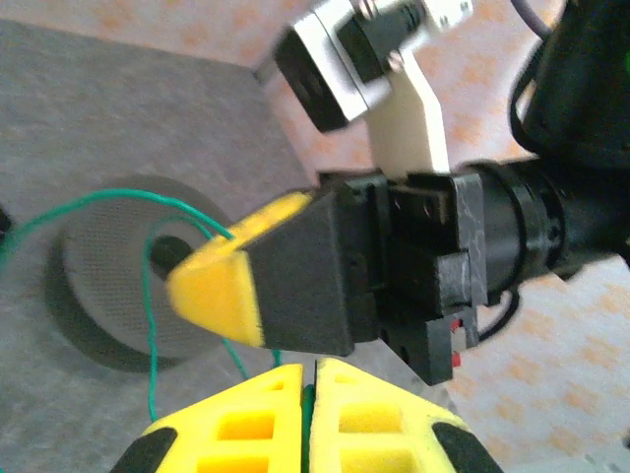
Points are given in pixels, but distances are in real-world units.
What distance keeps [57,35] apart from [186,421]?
0.603m

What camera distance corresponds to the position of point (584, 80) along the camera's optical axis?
13.5cm

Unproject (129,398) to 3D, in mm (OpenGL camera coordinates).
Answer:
(-175, -156, -372)

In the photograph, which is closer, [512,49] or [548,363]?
[512,49]

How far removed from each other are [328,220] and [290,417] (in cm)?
7.4

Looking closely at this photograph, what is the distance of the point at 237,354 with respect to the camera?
18.83 inches

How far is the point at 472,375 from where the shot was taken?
762mm

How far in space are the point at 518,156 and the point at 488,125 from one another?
0.070 metres

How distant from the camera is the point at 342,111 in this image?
0.451ft

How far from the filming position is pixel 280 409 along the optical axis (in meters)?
0.070

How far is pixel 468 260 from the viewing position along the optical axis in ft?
0.388

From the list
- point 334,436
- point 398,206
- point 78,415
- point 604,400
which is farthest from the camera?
point 604,400

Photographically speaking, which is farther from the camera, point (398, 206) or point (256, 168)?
point (256, 168)

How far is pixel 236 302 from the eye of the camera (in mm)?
129

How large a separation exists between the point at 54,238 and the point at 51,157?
9.9 cm

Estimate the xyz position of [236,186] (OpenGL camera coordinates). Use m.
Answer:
(-0.116, 0.080, -0.614)

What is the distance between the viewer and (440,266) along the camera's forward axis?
0.116 metres

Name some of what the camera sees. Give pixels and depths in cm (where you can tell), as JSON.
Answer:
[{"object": "green cable", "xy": [147, 296]}, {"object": "grey spool", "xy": [94, 285], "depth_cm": 32.9}]
